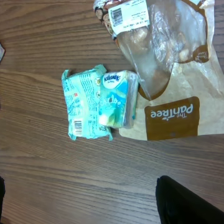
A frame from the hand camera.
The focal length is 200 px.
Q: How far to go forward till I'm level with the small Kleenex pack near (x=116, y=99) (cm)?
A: Approximately 17 cm.
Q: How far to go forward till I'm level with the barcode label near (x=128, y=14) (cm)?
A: Approximately 21 cm.
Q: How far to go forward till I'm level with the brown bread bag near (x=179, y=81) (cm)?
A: Approximately 18 cm.
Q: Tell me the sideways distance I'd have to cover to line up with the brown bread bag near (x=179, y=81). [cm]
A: Right: 12 cm.
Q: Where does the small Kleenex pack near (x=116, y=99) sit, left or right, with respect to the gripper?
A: Right.
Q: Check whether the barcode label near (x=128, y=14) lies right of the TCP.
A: Yes.
